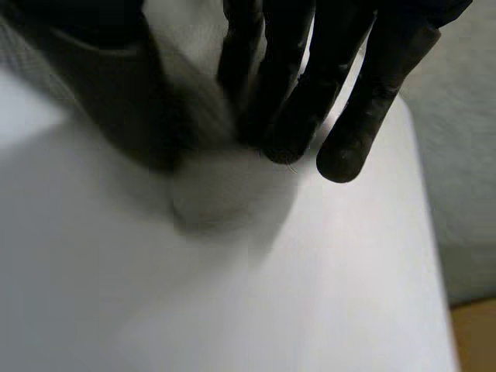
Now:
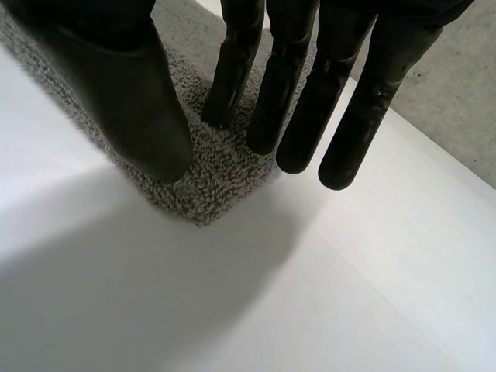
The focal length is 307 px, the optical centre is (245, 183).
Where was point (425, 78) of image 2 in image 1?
out of view
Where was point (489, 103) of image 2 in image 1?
out of view
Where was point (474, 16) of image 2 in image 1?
out of view
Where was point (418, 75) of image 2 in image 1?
out of view
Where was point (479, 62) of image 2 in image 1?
out of view
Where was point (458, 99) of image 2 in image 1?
out of view
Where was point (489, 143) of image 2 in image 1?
out of view
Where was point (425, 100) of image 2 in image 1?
out of view
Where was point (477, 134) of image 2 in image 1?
out of view
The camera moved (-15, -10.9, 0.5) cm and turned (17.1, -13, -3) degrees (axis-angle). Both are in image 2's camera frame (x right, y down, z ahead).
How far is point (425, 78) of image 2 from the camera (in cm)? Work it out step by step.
Same point in image 1: out of view, so can't triangulate
Depth ≈ 58.3 cm
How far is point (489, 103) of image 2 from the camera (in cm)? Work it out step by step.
Same point in image 1: out of view, so can't triangulate
Depth ≈ 54.1 cm
